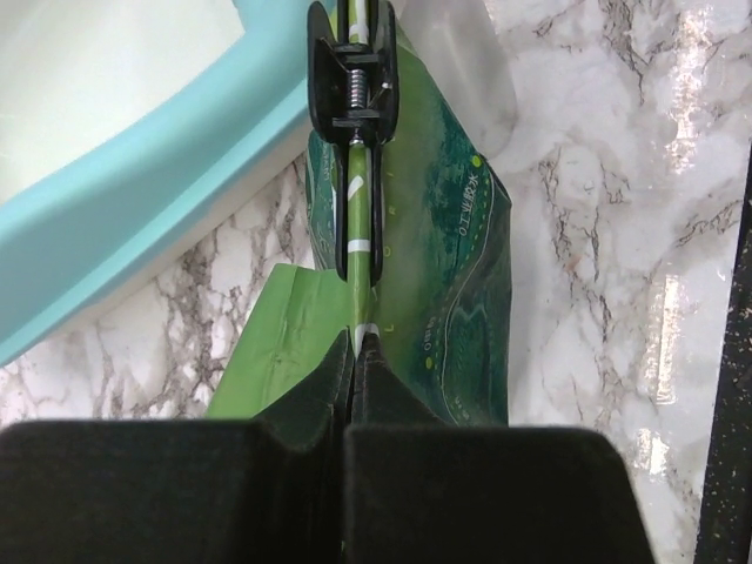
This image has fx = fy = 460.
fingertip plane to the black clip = 4.5 cm
